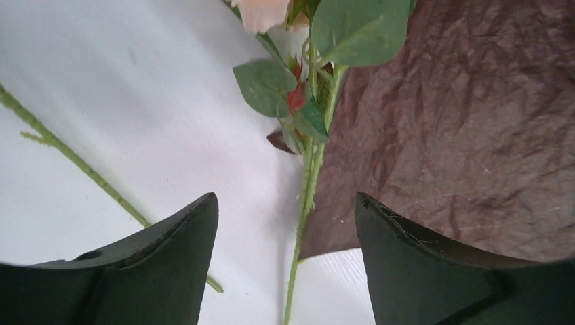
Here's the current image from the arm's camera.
[request] Say whether the paper @ [461, 135] is less than 4 inches from the pincer tips.
[reply] Nope.
